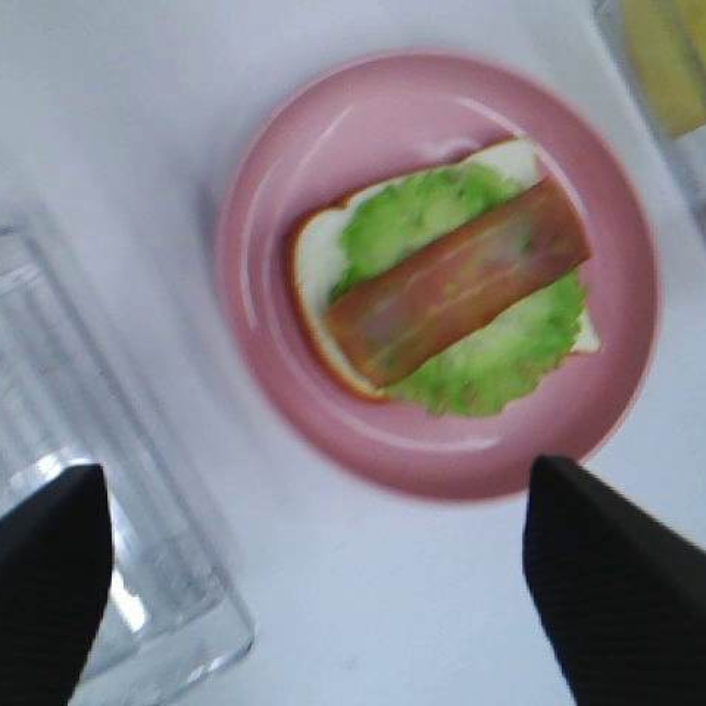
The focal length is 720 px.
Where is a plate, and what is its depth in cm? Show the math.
Location: (383, 116)
Edge pixels: (249, 366), (628, 181)
Span in pixels = √((628 - 249)² + (366 - 181)²) = 422 px
Actual span ≈ 19.7 cm
Distance = focal length · actual span / span in pixels = 720 · 19.7 / 422 = 33.6 cm
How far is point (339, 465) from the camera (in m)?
0.319
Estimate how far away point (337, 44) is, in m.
0.350
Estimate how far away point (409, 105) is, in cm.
34.4
